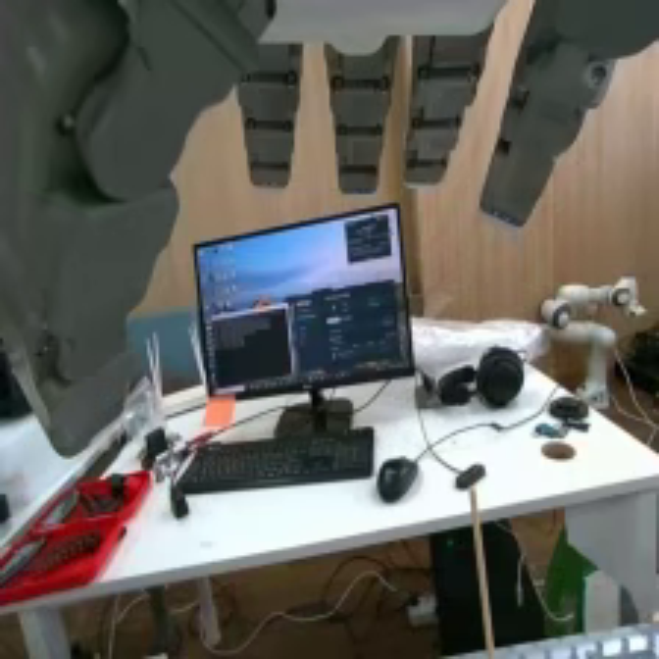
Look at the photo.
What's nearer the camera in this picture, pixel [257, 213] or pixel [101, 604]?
pixel [101, 604]
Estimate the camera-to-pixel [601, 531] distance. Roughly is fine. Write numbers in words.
seventy-two centimetres
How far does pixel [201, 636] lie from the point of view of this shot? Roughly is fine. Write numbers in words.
one hundred fifty centimetres
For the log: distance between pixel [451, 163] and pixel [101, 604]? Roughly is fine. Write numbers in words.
two hundred forty-four centimetres
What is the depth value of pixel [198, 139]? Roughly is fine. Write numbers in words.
two hundred sixty-one centimetres
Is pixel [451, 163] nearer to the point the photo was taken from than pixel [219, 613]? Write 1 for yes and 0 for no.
0
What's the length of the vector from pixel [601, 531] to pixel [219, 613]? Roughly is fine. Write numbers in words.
one hundred forty-two centimetres
